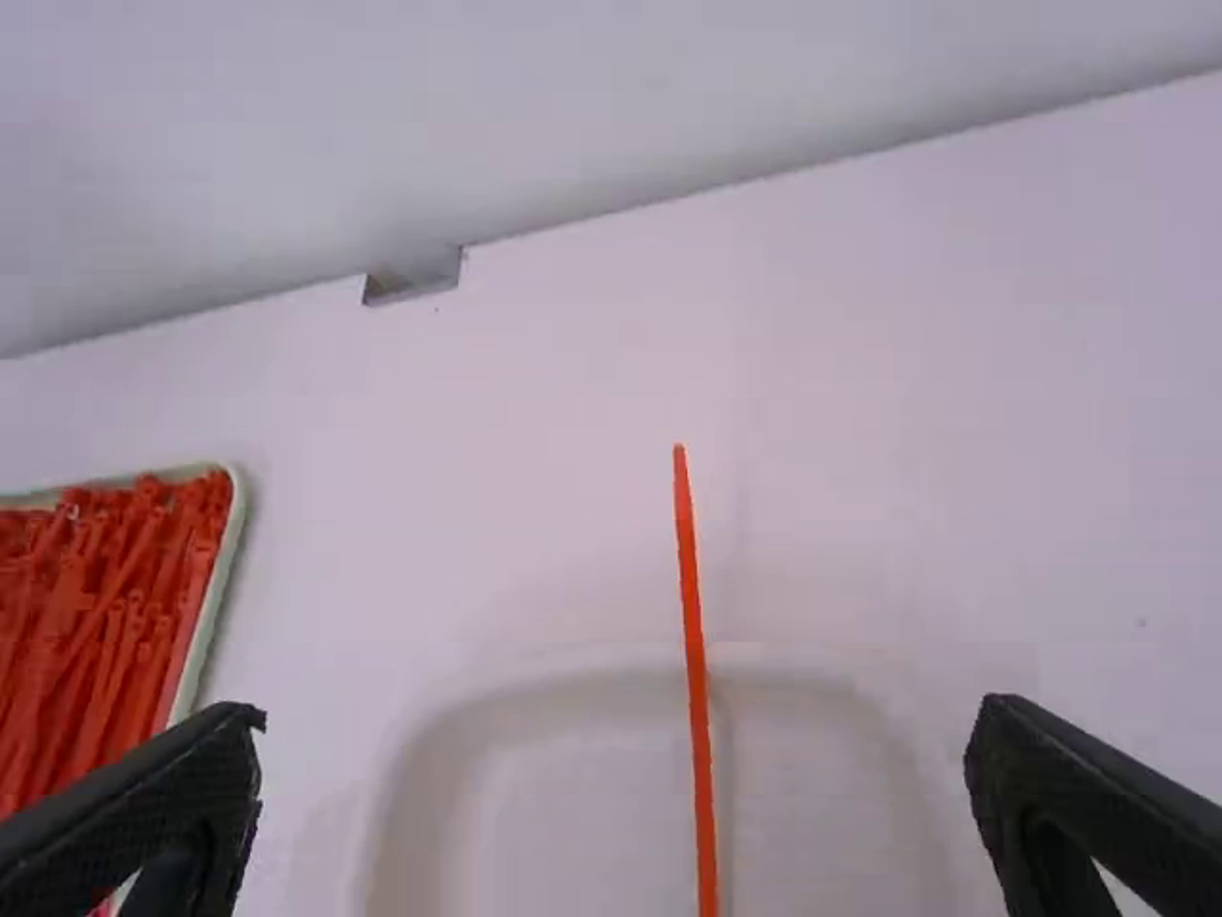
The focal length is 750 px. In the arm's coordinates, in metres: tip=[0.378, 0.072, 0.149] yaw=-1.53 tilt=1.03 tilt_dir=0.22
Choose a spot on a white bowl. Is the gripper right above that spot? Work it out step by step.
White bowl: at (518, 782)
Going straight down, the gripper lands at: (782, 852)
Error right in the picture ≈ -0.095 m
Error up in the picture ≈ 0.026 m
Picture right, in the arm's axes = (cos(yaw), sin(yaw)) = (cos(-1.53), sin(-1.53)) = (0.041, -0.999)
Picture up, in the arm's axes = (-sin(yaw), cos(yaw)) = (0.999, 0.041)
Move = error right × picture right + error up × picture up = -0.095 × (0.041, -0.999) + 0.026 × (0.999, 0.041) = (0.022, 0.096) m
New position = tip + move = (0.378, 0.072) + (0.022, 0.096) = (0.400, 0.168) m
Length of the move = √(0.022² + 0.096²) = 0.098 m
Lined up (within 0.02 m)? 0.098 ≥ 0.02, so no
